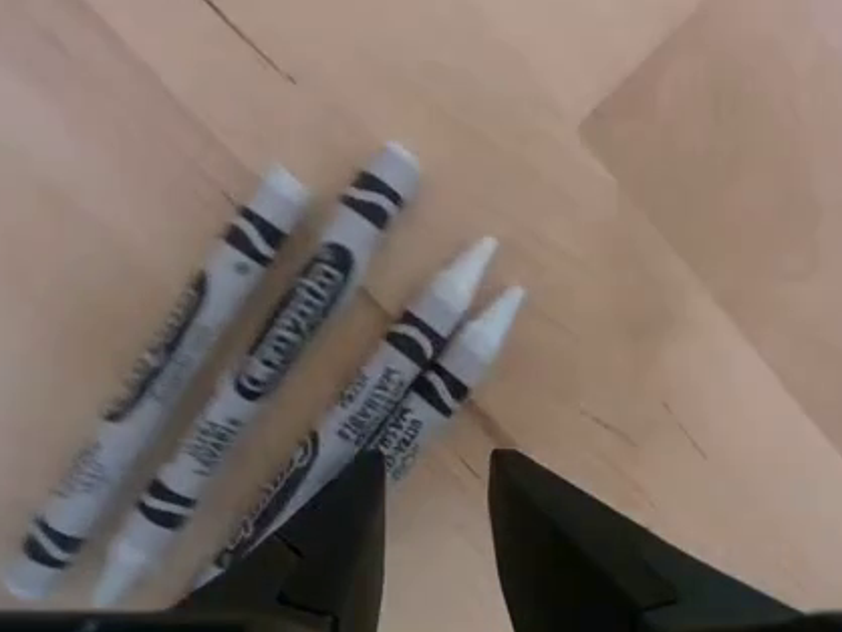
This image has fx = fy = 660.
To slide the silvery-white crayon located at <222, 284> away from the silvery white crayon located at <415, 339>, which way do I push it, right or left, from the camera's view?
left
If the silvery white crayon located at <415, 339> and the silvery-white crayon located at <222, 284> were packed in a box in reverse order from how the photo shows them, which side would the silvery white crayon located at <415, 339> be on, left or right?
left
